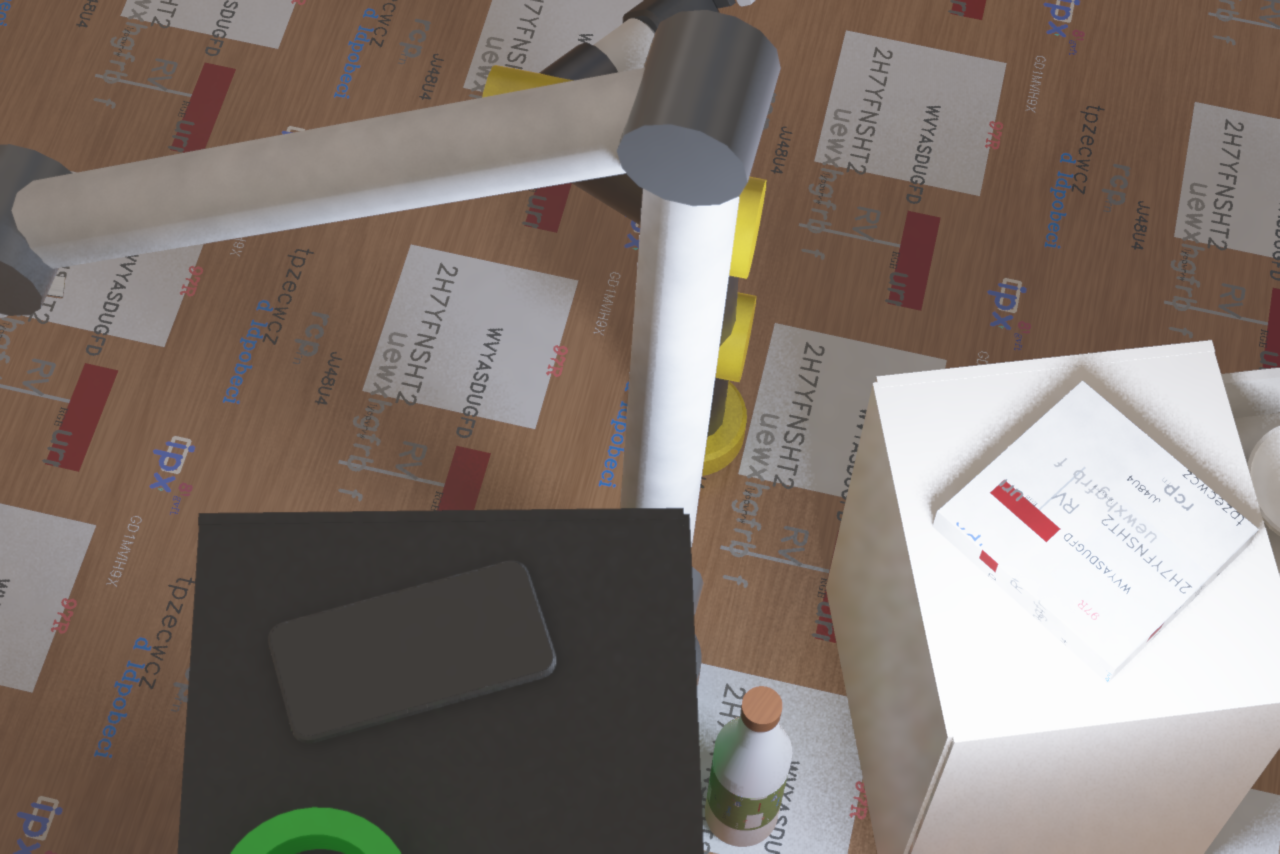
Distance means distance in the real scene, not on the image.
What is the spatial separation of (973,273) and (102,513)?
32.00 inches

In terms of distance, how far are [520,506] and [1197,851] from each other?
63.5 centimetres

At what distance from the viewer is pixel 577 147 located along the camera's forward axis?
1.35 meters

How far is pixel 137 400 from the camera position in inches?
85.25

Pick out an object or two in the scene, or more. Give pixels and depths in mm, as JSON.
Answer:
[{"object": "box", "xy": [1094, 530], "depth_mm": 1703}]

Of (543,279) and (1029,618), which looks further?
(543,279)

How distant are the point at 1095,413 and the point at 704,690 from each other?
46.6cm

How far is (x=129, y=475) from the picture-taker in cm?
213.0

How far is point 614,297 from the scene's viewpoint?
2.23 metres

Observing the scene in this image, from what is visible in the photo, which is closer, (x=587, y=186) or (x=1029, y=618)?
(x=1029, y=618)

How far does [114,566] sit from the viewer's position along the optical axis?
2.09 meters

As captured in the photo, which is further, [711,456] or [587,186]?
[711,456]

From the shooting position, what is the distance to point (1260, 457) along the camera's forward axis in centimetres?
184.0

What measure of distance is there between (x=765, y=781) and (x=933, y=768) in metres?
0.18

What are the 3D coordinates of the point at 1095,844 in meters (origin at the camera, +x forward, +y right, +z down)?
(1.903, 0.354, 0.324)

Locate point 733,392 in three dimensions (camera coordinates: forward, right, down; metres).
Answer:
(2.147, 0.082, -0.030)

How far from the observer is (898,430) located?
5.799 ft

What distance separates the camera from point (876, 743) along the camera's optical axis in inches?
76.18
